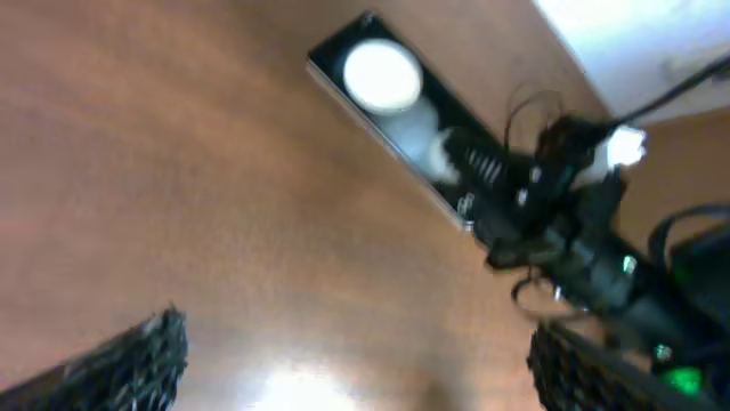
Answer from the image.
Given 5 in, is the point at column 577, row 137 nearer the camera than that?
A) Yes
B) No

B

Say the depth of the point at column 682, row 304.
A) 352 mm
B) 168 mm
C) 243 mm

C

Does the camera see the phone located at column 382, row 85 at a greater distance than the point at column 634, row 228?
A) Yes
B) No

B

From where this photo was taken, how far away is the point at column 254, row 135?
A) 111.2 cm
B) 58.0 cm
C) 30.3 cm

C

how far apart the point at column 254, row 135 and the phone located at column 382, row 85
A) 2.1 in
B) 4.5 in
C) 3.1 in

B

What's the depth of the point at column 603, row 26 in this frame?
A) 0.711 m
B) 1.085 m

A

